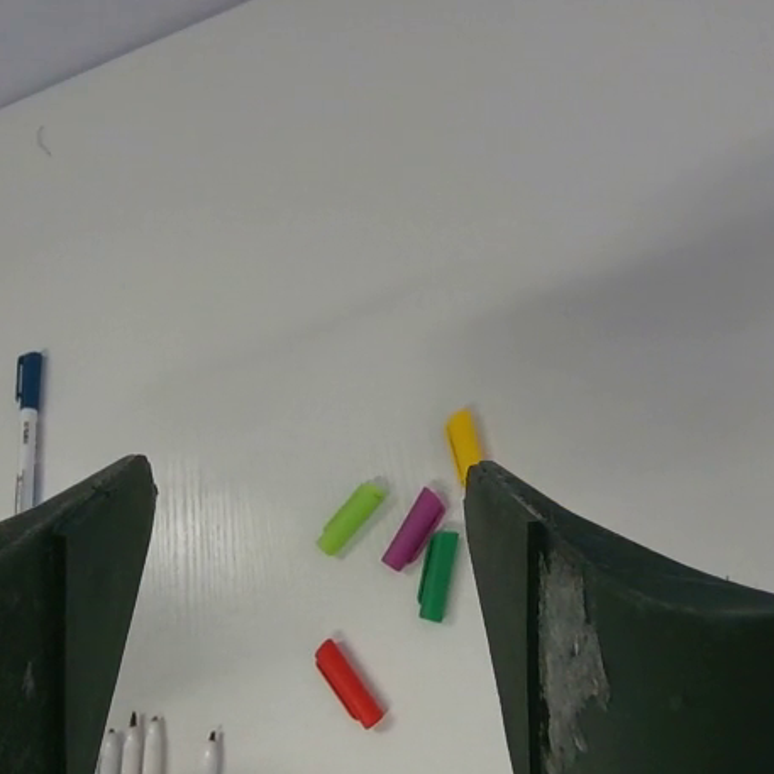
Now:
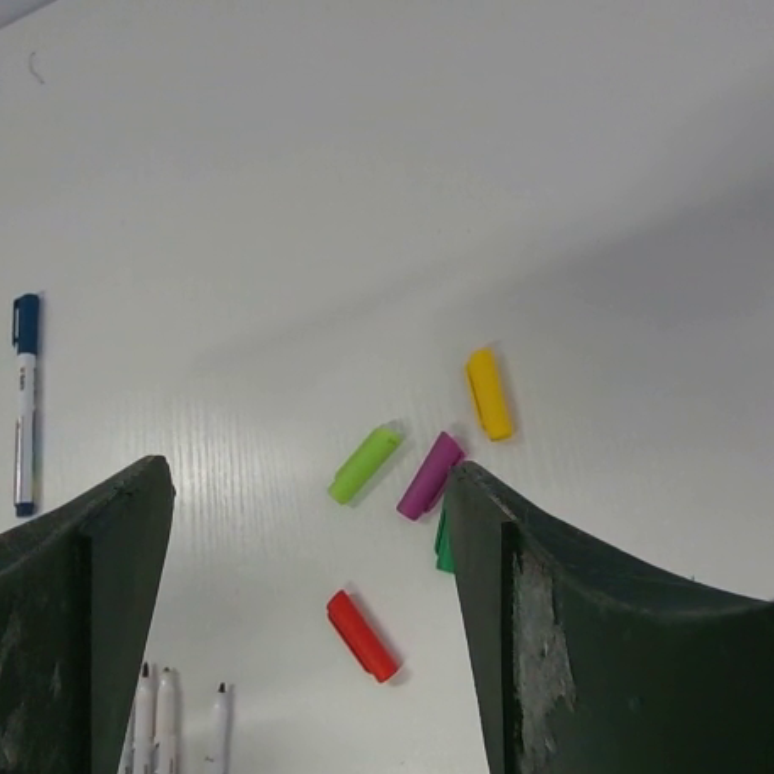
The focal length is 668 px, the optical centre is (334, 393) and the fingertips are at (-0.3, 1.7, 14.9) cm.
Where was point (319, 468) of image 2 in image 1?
[308, 521]
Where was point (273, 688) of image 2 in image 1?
[261, 738]
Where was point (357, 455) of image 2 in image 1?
[344, 509]
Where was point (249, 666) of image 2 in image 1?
[237, 717]
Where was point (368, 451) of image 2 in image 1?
[354, 505]
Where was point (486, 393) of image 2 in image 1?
[465, 453]
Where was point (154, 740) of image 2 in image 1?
out of view
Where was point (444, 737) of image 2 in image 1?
out of view
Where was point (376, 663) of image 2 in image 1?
[363, 709]
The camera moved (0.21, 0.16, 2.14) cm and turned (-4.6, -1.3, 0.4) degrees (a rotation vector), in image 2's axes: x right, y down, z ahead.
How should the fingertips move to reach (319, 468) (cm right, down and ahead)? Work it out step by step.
Match in image 1: (308, 521)
Lens distortion: small
With the camera's turn undone = (308, 521) rotated by (4.6, 1.3, -0.4) degrees = (324, 466)
Shift in x = 324 - 319 = 5 px, too small to triangulate
Estimated depth ≈ 32.7 cm
Right of the camera = (x - centre x) * depth / focal length = (319 - 334) * 32.7 / 668 = -0.7 cm
Down from the camera = (y - centre y) * depth / focal length = (468 - 393) * 32.7 / 668 = 3.7 cm
Offset = (right, down, depth) - fingertips = (-0.7, 3.7, 32.7) - (-0.3, 1.7, 14.9) = (-0.4, 2.0, 17.8) cm
Is that point where the fingertips would close? no
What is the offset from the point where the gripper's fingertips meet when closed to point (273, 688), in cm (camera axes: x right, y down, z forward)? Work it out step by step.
Match in image 1: (261, 738)
Lens distortion: small
With the camera's turn undone = (261, 738) rotated by (4.6, 1.3, -0.4) degrees = (281, 672)
Shift in y = 672 - 688 = -16 px
Pixels from centre = 672 - 393 = 279 px
Depth = (focal length * move down - pixels from centre * move ahead) / shift = (668 * 0.16 - 279 * 2.14) / (-16) = (106.88 - 597.06) / (-16) = -490.18 / (-16) = 30.6 cm
Right of the camera = (x - centre x) * depth / focal length = (273 - 334) * 30.6 / 668 = -2.8 cm
Down from the camera = (y - centre y) * depth / focal length = (688 - 393) * 30.6 / 668 = 13.5 cm
Offset = (right, down, depth) - fingertips = (-2.8, 13.5, 30.6) - (-0.3, 1.7, 14.9) = (-2.5, 11.8, 15.7) cm
Is that point where the fingertips would close? no
